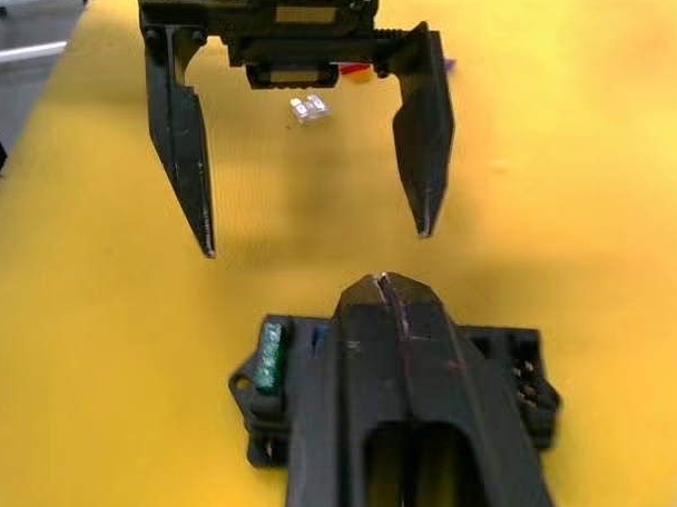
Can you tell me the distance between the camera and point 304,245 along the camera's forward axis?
0.189m

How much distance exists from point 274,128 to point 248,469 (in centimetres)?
16.4

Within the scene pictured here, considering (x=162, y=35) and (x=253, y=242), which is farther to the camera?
(x=253, y=242)

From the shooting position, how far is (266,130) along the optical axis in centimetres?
23.0

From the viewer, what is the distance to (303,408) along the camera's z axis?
0.060 m

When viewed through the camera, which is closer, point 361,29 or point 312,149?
point 361,29

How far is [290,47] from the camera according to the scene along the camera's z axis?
6.45 inches

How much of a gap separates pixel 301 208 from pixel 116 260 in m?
0.082

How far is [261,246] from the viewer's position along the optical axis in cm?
18.8

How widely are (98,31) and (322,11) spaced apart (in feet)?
0.697

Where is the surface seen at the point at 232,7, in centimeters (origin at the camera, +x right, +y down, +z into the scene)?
(-3.6, -8.2, 14.3)

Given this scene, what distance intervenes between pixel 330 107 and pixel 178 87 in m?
0.116

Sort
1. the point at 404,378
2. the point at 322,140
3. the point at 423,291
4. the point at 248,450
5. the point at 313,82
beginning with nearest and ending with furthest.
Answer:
the point at 404,378 → the point at 423,291 → the point at 248,450 → the point at 313,82 → the point at 322,140

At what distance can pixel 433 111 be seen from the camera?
0.154 metres

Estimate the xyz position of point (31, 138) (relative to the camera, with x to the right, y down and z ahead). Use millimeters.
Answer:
(-162, -61, 226)

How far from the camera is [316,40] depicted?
0.162 metres

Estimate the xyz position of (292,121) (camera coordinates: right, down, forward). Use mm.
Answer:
(-25, -71, 235)

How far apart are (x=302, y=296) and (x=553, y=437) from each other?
10.3 cm

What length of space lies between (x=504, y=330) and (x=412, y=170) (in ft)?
0.215

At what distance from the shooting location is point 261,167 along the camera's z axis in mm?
215

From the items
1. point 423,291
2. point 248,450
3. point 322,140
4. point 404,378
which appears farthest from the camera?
point 322,140

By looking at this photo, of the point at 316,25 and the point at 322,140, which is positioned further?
the point at 322,140

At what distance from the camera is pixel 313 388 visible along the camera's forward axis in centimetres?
6.3
